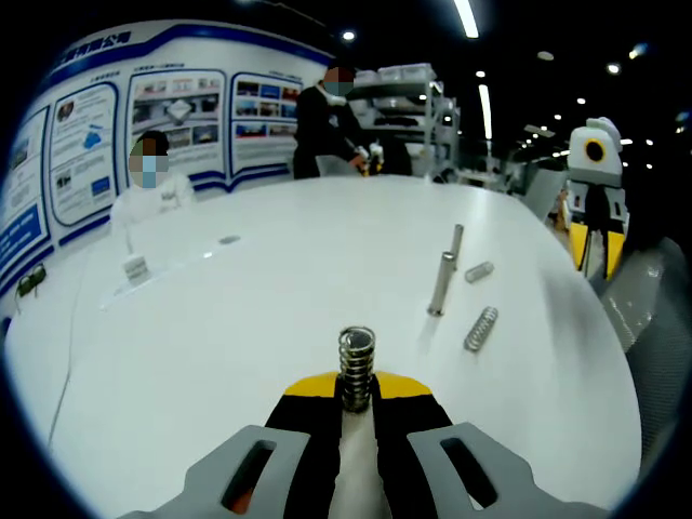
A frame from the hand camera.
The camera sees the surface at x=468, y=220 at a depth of 513 millimeters.
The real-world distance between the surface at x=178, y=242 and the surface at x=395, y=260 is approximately 395 millimeters.
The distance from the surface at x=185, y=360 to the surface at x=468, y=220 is 598 millimeters.
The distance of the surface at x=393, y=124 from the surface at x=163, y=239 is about 2411 millimeters.
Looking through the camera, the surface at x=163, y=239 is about 371 millimeters away.
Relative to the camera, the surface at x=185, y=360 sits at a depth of 132 millimeters.
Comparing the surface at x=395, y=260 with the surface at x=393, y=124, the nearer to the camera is the surface at x=395, y=260.
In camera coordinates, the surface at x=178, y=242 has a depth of 351 millimeters.
